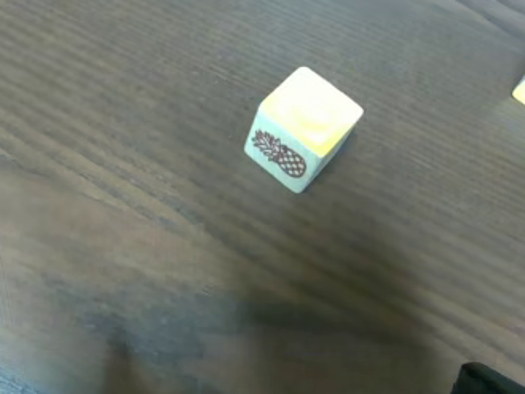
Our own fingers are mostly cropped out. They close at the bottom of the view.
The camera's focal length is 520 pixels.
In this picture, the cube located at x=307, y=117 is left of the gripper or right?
Confirmed: right.
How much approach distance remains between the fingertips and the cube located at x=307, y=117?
10.8cm forward.
